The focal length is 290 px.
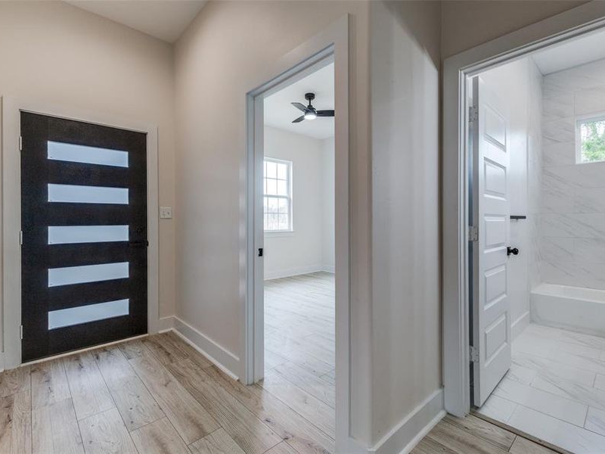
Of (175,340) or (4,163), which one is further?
(175,340)

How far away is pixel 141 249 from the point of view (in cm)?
290

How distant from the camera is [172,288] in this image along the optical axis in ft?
10.2

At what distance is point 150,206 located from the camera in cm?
294

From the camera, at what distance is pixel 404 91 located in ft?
4.84

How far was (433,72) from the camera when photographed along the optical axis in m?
1.69

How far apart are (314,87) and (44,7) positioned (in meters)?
2.78

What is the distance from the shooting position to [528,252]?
320 centimetres

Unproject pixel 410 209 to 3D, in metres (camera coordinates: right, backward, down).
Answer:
(0.57, -1.51, -0.09)

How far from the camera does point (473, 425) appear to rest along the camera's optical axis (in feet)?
5.32

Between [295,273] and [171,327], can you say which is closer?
[171,327]

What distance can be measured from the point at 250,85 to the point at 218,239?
1.19 metres

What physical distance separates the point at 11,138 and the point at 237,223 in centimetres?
192

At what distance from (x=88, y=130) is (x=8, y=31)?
2.76ft

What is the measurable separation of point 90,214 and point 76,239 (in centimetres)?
24

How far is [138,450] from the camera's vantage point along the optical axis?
1.45m

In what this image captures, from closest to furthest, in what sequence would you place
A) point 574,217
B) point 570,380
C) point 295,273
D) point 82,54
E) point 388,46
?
point 388,46
point 570,380
point 82,54
point 574,217
point 295,273

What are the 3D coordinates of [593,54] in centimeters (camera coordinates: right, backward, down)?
(349, -338, -207)

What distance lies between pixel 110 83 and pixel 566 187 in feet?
17.9

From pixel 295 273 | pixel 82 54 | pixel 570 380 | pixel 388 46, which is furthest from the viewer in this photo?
pixel 295 273

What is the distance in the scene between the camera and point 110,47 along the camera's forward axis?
2.76 metres

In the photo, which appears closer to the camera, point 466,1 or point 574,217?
point 466,1

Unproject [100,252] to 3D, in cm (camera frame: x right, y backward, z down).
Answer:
(-186, -267, 23)
